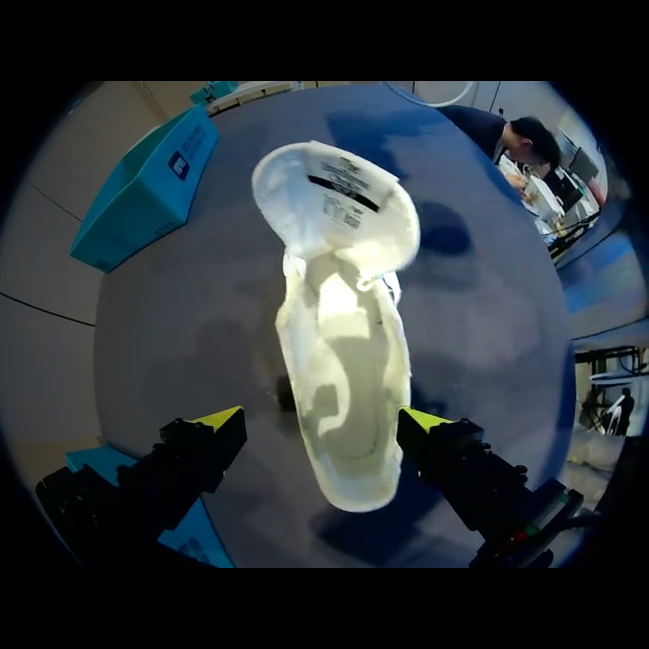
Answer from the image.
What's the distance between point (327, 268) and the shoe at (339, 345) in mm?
83
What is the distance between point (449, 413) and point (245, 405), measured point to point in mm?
226
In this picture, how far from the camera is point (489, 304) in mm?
206
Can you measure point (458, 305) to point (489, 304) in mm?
50
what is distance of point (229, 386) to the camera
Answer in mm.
225
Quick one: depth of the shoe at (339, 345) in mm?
217
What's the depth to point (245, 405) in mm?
219
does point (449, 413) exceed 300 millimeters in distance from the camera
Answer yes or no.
no
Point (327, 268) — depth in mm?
223
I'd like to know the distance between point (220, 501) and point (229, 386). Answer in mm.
176
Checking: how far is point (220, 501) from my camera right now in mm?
199
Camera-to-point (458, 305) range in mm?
211
